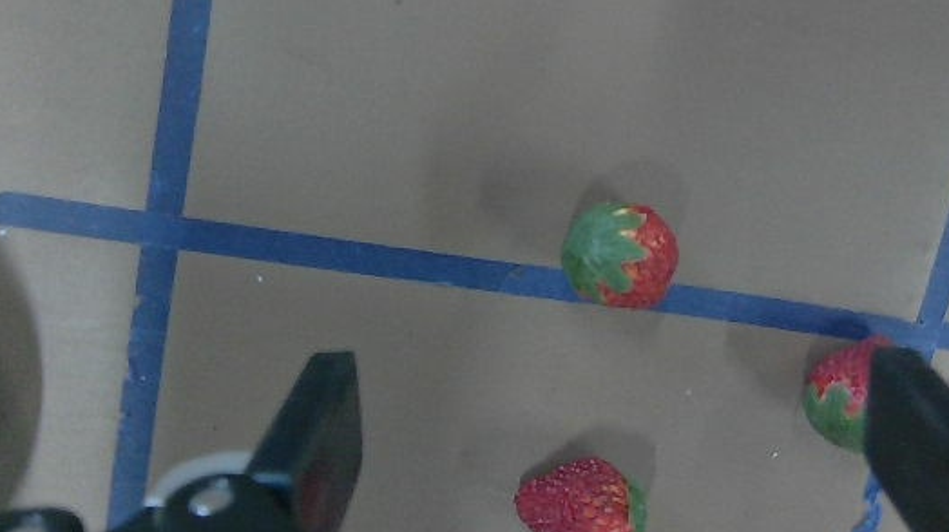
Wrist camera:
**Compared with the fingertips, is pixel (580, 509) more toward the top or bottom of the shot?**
Pixel (580, 509) is nearer the bottom of the shot than the fingertips.

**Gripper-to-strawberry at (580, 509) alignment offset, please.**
To line the gripper up with the strawberry at (580, 509), it should move 4 mm to the left and 77 mm down.

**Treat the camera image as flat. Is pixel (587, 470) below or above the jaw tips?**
Pixel (587, 470) appears below the jaw tips in the camera image.

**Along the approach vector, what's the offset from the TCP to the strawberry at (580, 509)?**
Measured along the approach axis, the fingertips are short of the strawberry at (580, 509) by 73 mm.

